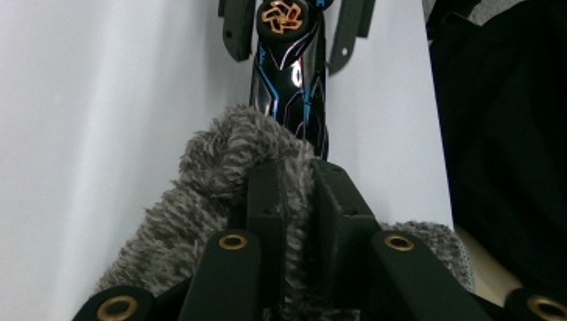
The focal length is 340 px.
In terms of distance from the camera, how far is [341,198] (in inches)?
3.20

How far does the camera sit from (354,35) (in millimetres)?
145

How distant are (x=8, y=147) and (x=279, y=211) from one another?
0.614 feet

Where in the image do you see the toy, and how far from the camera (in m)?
[288,64], 0.120 m

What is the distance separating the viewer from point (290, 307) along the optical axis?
0.084 metres

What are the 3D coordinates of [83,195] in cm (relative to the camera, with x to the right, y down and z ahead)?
(-10.8, 1.9, 17.6)

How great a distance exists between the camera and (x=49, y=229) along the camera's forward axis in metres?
0.170

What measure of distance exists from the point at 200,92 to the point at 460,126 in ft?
0.720

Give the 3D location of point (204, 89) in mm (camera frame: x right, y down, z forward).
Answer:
(-47, -42, 199)

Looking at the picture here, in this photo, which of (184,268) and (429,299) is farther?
(184,268)

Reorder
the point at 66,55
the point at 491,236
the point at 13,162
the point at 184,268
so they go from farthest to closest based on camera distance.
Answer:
the point at 491,236 > the point at 66,55 > the point at 13,162 > the point at 184,268

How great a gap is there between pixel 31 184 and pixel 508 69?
0.376 meters

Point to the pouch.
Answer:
[201, 197]

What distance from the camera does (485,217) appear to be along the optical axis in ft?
0.884

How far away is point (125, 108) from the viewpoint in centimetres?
19.2

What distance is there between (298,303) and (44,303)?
14.9 centimetres

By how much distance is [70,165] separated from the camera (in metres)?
0.180

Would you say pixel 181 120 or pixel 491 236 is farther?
pixel 491 236

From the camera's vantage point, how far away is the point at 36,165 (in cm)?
17.9
